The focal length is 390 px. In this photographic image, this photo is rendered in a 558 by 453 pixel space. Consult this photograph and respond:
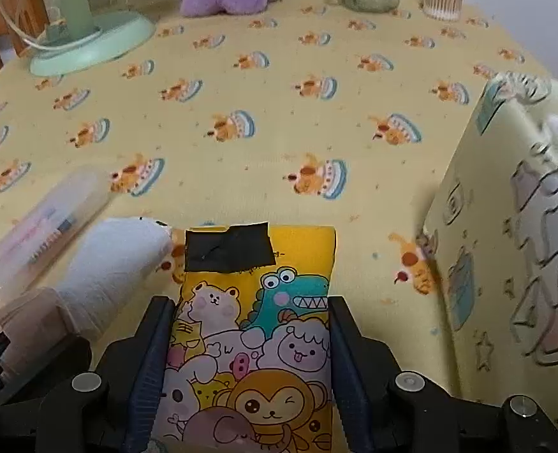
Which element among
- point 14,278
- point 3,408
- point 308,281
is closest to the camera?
point 3,408

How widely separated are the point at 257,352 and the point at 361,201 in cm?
13.5

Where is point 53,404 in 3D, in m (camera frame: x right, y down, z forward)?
(-0.045, 0.037, 0.065)

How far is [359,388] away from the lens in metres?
0.079

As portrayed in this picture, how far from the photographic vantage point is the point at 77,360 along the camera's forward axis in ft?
0.389

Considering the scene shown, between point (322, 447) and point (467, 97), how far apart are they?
12.01 inches

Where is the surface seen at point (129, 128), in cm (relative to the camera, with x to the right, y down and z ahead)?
(-11.6, -7.6, 28.2)

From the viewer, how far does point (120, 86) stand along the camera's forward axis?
336 mm

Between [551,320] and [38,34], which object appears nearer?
[551,320]

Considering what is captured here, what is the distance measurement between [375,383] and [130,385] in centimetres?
5.3

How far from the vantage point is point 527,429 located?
61 mm

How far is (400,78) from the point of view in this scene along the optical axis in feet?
1.044

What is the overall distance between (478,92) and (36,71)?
1.598 ft

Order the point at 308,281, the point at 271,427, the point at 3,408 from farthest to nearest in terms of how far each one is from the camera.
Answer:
the point at 308,281 > the point at 271,427 > the point at 3,408

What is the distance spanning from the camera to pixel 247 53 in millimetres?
363

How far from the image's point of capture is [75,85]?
0.352m

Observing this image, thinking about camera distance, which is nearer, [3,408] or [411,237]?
[3,408]

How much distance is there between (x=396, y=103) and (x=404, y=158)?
0.233ft

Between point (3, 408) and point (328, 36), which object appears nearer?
point (3, 408)

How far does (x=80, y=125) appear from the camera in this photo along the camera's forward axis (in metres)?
0.292

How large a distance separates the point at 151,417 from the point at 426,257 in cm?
15.3

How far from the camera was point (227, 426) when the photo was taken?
0.300 ft

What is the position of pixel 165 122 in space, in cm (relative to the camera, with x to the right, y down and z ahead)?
(-8.6, -7.9, 28.3)
